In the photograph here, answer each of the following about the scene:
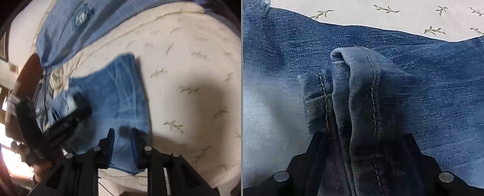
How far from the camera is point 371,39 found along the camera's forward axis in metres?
0.147

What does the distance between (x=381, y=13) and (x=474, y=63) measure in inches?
4.02

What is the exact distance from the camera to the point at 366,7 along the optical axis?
0.636 ft

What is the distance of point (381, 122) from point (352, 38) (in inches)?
2.63

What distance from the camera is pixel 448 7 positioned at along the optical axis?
220mm

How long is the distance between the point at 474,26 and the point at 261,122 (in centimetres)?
24.2

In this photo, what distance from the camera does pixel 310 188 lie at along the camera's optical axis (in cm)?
7.6

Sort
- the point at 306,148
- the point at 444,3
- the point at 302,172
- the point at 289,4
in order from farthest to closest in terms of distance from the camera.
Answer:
the point at 444,3
the point at 289,4
the point at 306,148
the point at 302,172

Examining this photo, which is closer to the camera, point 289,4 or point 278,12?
point 278,12

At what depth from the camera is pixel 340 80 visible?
0.108 meters

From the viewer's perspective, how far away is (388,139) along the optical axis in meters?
0.113

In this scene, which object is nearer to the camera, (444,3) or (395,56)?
(395,56)

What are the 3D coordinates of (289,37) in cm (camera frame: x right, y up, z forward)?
(-5.3, 4.3, 13.5)

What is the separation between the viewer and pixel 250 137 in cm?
10.3

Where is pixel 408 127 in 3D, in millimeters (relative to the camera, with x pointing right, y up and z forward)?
(27, -18, 123)

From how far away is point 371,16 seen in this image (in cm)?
18.8

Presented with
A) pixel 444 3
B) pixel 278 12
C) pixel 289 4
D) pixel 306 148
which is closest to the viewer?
pixel 306 148

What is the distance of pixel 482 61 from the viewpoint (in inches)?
5.80

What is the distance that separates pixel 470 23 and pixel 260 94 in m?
0.234

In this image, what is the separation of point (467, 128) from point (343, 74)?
0.315ft

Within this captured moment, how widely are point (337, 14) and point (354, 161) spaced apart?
0.457ft

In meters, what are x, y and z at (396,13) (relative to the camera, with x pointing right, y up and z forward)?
(0.034, 0.086, 0.196)

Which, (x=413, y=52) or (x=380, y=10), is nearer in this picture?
(x=413, y=52)
